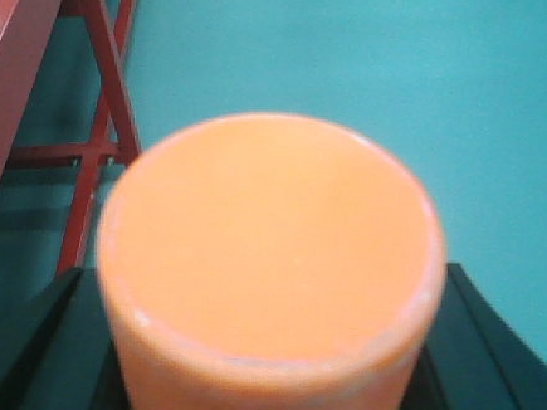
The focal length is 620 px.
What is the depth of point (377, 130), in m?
1.628
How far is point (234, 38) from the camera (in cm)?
194.0
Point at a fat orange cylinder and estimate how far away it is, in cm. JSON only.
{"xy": [269, 230], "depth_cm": 9.7}
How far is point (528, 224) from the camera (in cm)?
140.6
